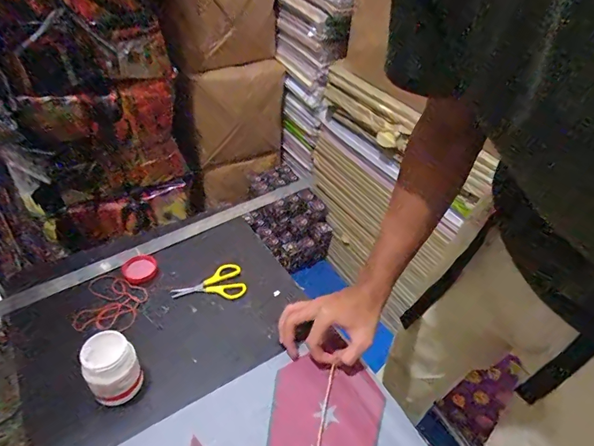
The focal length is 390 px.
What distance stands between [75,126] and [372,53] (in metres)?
0.864

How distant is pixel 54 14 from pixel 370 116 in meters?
0.813

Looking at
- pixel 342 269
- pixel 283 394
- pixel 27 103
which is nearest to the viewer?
pixel 283 394

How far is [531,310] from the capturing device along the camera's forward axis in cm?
46.9

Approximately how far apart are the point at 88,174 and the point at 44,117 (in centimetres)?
19.2

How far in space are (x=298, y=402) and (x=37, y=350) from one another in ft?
1.379

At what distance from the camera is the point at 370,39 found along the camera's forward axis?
110.5 centimetres

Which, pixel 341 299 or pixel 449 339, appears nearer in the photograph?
pixel 341 299

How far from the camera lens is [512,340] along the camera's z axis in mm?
520

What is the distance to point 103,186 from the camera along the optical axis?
122.3 centimetres

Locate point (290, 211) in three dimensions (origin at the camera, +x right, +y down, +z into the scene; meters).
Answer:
(-0.028, -0.045, 1.500)

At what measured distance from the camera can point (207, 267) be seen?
2.073 feet

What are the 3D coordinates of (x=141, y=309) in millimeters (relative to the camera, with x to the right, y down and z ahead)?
(-232, 129, 570)

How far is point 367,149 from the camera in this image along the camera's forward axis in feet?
4.199

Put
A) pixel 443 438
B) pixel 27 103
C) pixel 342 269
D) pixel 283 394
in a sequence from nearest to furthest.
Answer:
1. pixel 283 394
2. pixel 27 103
3. pixel 443 438
4. pixel 342 269

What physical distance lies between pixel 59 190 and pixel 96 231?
0.673 ft

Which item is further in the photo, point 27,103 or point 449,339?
point 27,103

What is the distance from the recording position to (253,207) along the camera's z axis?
0.768 meters

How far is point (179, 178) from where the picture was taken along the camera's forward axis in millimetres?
1355

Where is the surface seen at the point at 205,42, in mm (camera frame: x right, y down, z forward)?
(-291, -577, 1223)

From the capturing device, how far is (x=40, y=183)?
103.0 centimetres

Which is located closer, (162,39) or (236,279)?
(236,279)

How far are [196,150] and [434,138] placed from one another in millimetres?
1045
